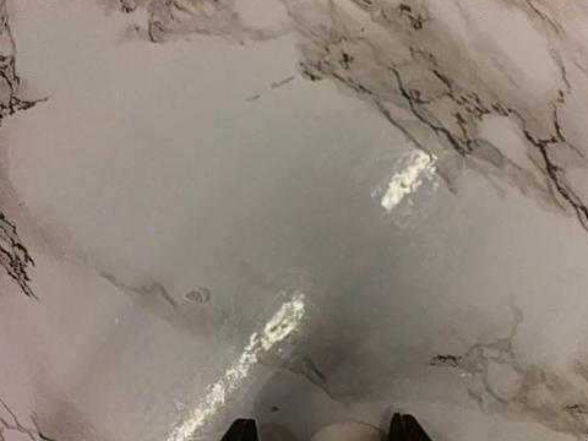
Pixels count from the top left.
From the viewpoint of this photo, pixel (434, 183) is 9.5 cm away.
Relative to the camera, pixel (546, 87) sits at a depth of 9.2 cm.
The distance between the lens and pixel (146, 348) is 10.2 cm.
Pixel (192, 431) has a depth from the camera of 10.0 cm.
The actual distance between pixel (130, 244) and pixel (192, 431) is close to 5.2 cm.
Pixel (113, 290) is at a depth of 10.4 cm.
The range from the camera to pixel (130, 244) is 10.4 cm.
Measured in 3D, the distance from pixel (434, 183) to pixel (546, 87) is 4.1 cm.
